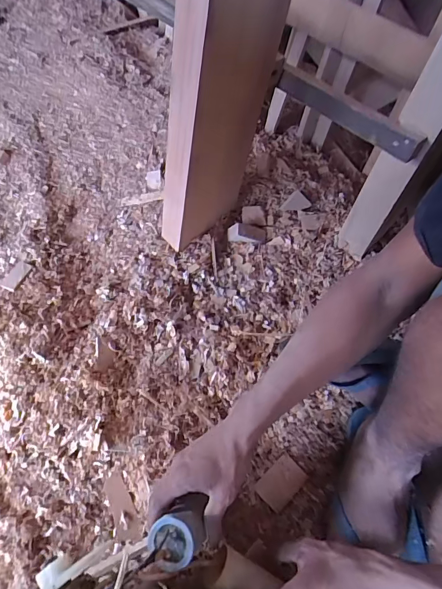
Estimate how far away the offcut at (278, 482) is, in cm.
51.4
